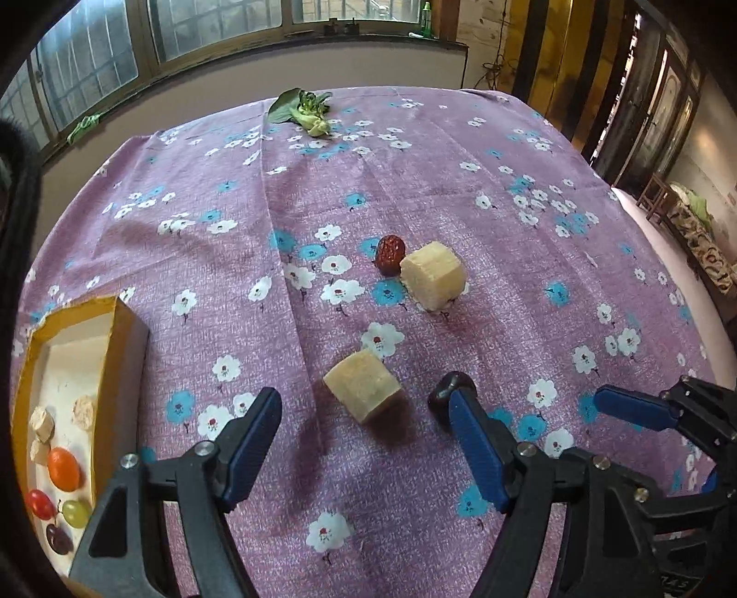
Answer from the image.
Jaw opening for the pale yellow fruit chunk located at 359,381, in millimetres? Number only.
28
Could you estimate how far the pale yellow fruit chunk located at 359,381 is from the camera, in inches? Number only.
5.3
